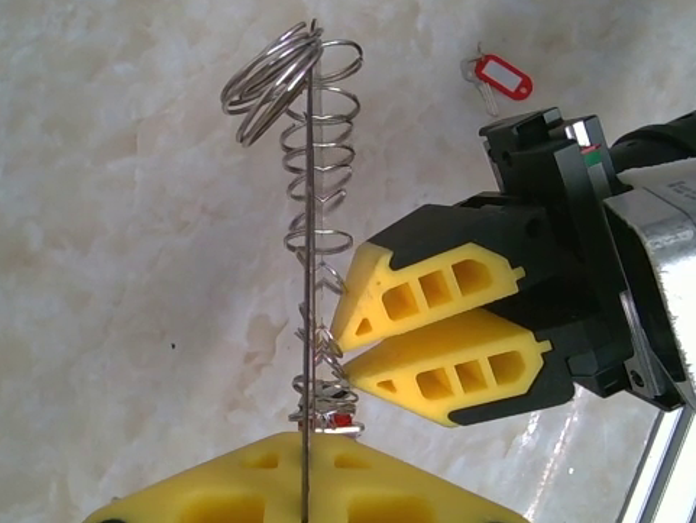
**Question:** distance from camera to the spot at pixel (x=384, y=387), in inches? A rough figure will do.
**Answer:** 7in

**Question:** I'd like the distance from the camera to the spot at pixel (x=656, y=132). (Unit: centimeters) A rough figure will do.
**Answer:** 20cm

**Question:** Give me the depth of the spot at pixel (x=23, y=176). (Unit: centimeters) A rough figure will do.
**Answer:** 45cm

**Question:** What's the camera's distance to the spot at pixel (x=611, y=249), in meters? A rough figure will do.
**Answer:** 0.17m

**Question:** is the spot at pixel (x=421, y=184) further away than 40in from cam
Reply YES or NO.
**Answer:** NO

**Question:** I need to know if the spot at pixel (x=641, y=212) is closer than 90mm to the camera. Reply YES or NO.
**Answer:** NO

